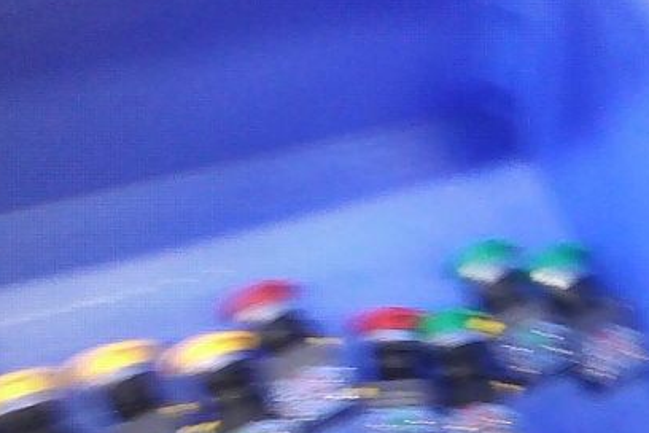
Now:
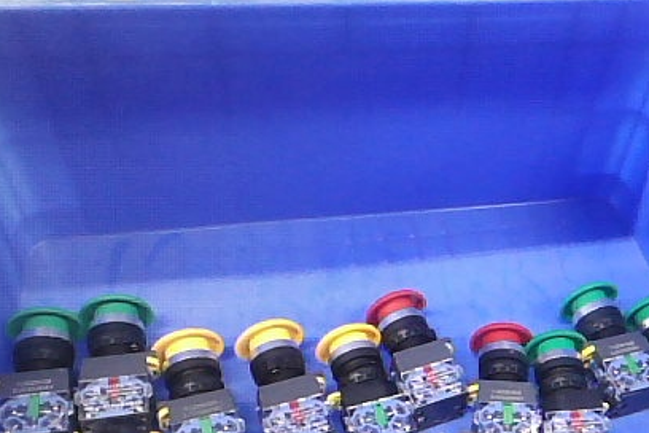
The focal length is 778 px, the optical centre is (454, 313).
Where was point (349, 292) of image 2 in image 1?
[207, 276]
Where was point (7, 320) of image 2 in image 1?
out of view
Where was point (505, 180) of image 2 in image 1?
[375, 112]
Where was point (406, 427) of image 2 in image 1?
out of view
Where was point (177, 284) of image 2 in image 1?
out of view
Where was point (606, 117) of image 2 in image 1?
[483, 27]
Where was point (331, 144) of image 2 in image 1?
[150, 106]
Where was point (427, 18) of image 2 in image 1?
out of view
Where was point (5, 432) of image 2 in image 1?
out of view
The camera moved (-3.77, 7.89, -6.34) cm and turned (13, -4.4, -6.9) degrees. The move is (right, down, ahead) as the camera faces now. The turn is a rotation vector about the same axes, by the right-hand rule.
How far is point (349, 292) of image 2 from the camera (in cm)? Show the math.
Same point in image 1: (207, 276)
Lens distortion: small
Without the rotation = (207, 276) rotated by (-13, 4.4, 6.9) degrees = (265, 427)
Parallax in y = 427 − 292 = 135 px
Pixels from centre = 427 − 313 = 114 px
Depth = (focal length × move down − pixels from centre × move ahead) / parallax = (778 × 7.89 − 114 × (-6.34)) / 135 = (6138.42 − (-722.76)) / 135 = 6861.18 / 135 = 50.8 cm
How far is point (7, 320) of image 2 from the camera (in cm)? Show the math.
Same point in image 1: out of view, so can't triangulate
Estimated depth ≈ 43.9 cm
